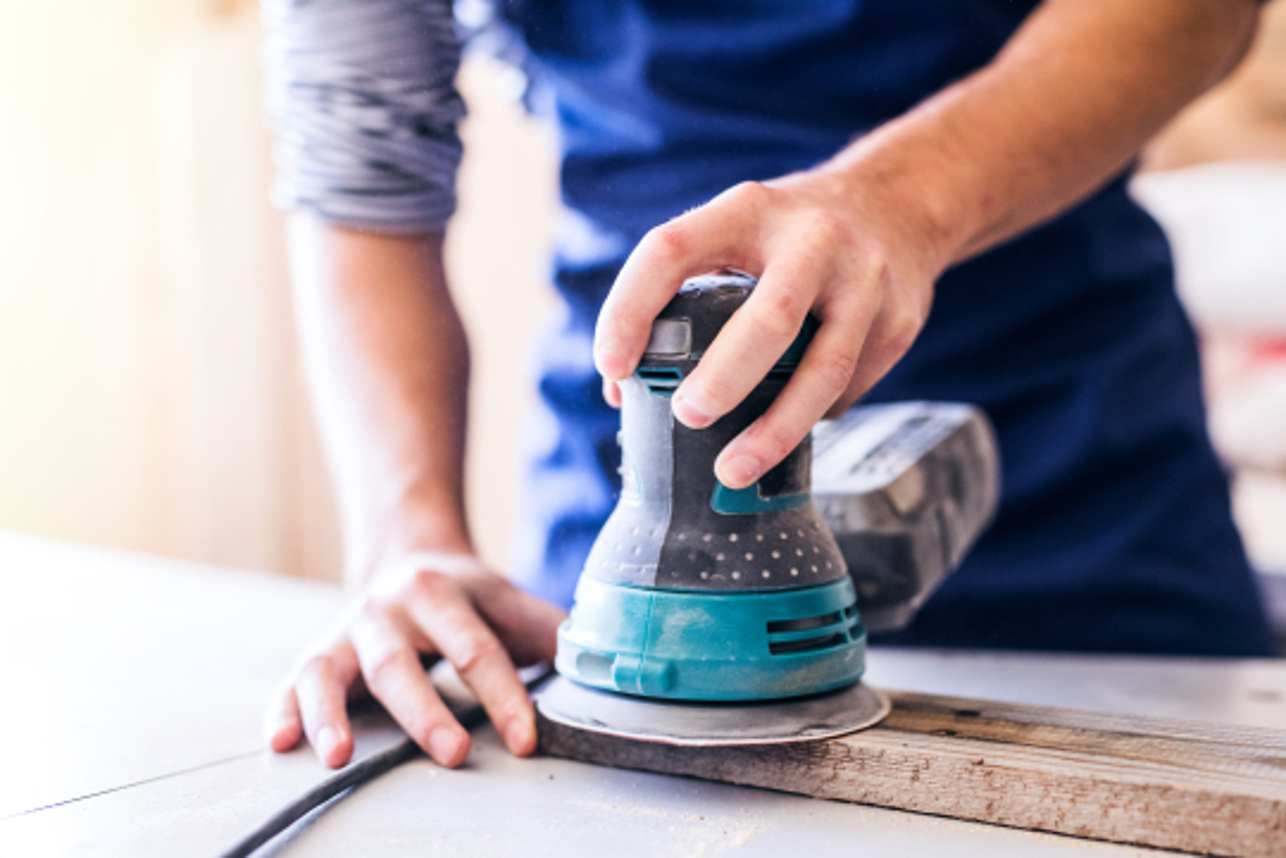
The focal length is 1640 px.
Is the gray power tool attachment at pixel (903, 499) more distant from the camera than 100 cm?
no

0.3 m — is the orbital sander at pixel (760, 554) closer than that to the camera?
no

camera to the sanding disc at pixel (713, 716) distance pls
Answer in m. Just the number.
0.596

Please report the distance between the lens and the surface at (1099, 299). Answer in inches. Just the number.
35.5

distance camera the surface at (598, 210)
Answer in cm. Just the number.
92.5

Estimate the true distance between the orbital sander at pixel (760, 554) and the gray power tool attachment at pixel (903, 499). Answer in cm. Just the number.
10.7

